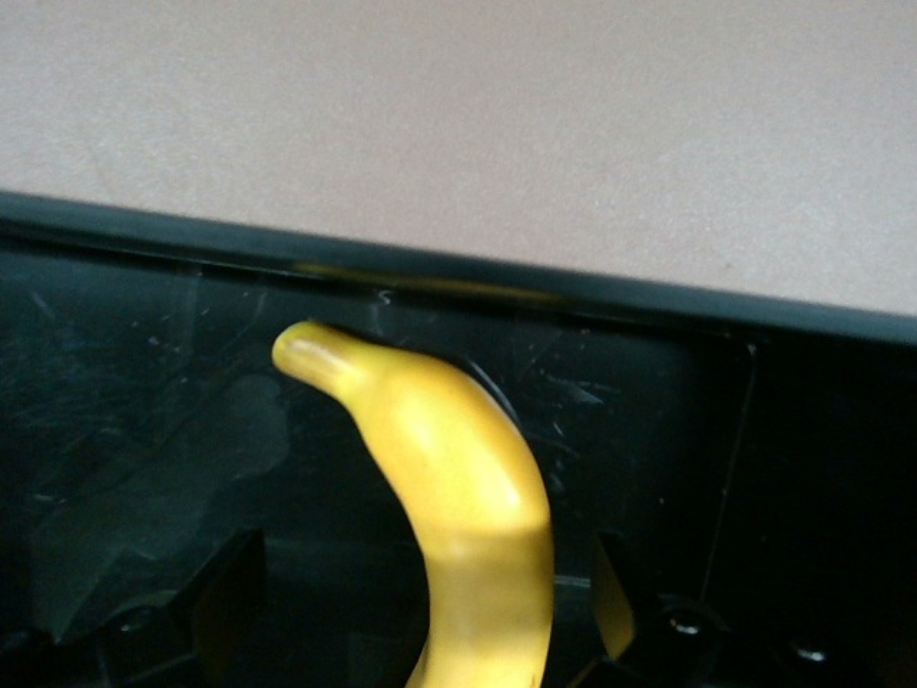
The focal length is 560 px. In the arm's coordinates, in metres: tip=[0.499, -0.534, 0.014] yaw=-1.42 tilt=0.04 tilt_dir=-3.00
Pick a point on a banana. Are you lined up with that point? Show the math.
Banana: at (456, 462)
Going straight down, the gripper lands at: (428, 560)
Error right in the picture ≈ 0.009 m
Error up in the picture ≈ 0.035 m
Picture right, in the arm's axes = (cos(yaw), sin(yaw)) = (cos(-1.42), sin(-1.42)) = (0.150, -0.989)
Picture up, in the arm's axes = (-sin(yaw), cos(yaw)) = (0.989, 0.150)
Move = error right · picture right + error up · picture up = 0.009 · (0.150, -0.989) + 0.035 · (0.989, 0.150) = (0.036, -0.004) m
Target = tip + move = (0.499, -0.534) + (0.036, -0.004) = (0.535, -0.538) m
Length of the move = √(0.036² + (-0.004)²) = 0.036 m
Lined up (within 0.02 m)? 0.036 ≥ 0.02, so no
